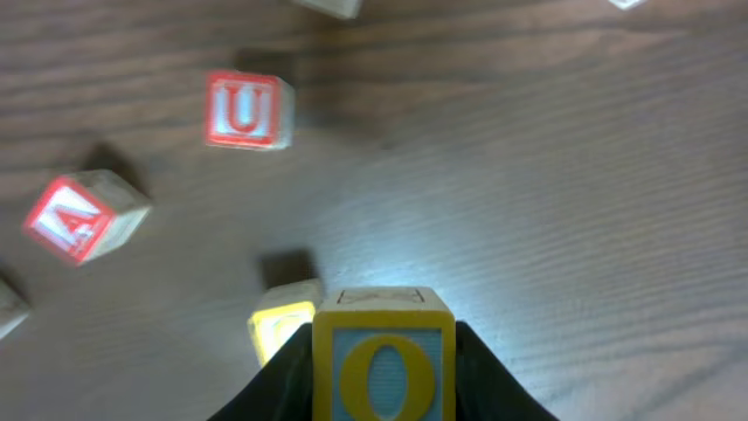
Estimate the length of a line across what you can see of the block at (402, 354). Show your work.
Real span: about 2.9 cm
Endpoints: (313, 354), (455, 354)
Span in the image = 455 - 313 = 142 px
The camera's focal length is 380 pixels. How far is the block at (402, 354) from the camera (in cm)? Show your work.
Distance = focal length * real span / span in the image = 380 * 2.9 / 142 = 7.8 cm
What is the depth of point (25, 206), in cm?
19.7
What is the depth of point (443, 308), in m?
0.08
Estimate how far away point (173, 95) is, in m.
0.19
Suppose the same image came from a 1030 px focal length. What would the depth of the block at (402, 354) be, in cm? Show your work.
Distance = focal length * real span / span in the image = 1030 * 2.9 / 142 = 21.0 cm
